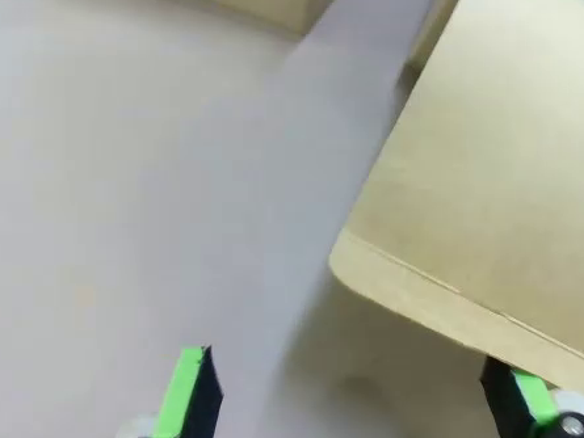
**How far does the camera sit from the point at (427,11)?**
The z-distance from the camera to the point at (427,11) is 0.316 meters.

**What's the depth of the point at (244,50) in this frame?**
Looking through the camera, the point at (244,50) is about 0.268 meters away.

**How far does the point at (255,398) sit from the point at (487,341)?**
A string stretched from the point at (487,341) to the point at (255,398) would measure 0.106 meters.

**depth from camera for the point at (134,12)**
The point at (134,12) has a depth from the camera of 0.274 meters.

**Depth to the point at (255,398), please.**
Measured from the camera, the point at (255,398) is 0.183 meters away.

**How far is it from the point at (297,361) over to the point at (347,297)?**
The distance of the point at (297,361) from the point at (347,297) is about 0.037 meters.

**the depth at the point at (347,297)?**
In this image, the depth of the point at (347,297) is roughly 0.208 meters.

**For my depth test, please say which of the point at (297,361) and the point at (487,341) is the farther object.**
Of the point at (297,361) and the point at (487,341), the one with the larger depth is the point at (297,361).

